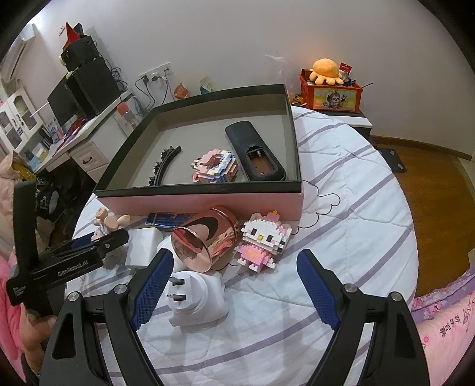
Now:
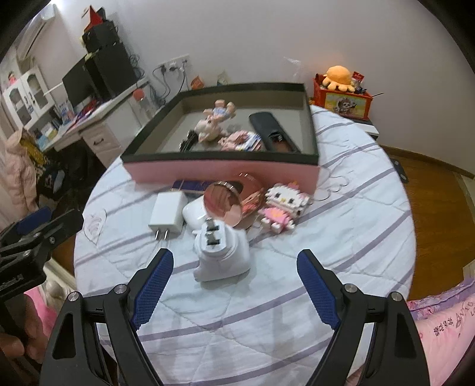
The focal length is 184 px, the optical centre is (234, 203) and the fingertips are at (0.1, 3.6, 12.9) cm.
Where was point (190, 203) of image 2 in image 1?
[164, 239]
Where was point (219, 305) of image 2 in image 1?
[200, 347]
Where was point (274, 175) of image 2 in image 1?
[251, 205]
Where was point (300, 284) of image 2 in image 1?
[281, 327]
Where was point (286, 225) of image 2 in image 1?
[266, 264]
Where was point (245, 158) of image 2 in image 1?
[216, 191]
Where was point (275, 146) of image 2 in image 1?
[254, 163]
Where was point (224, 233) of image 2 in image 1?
[191, 287]
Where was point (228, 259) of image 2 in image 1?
[199, 311]
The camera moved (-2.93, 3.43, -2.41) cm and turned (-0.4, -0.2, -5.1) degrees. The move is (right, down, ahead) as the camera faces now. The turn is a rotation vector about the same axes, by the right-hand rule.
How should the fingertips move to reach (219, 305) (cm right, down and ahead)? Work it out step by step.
In image 1: (200, 347)
Lens distortion: too large to triangulate
Depth ≈ 15.5 cm
Right of the camera ≈ -1.4 cm
Down from the camera ≈ 9.7 cm
From the fingertips = (right, down, depth) − fingertips = (-1.4, 9.7, 15.5) − (0.1, 3.6, 12.9) = (-1.5, 6.1, 2.6) cm
Between the fingers? no
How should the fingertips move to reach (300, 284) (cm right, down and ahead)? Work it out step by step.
In image 1: (281, 327)
Lens distortion: too large to triangulate
Depth ≈ 15.3 cm
Right of the camera ≈ 6.2 cm
Down from the camera ≈ 7.6 cm
From the fingertips = (right, down, depth) − fingertips = (6.2, 7.6, 15.3) − (0.1, 3.6, 12.9) = (6.1, 4.0, 2.4) cm
Between the fingers? no
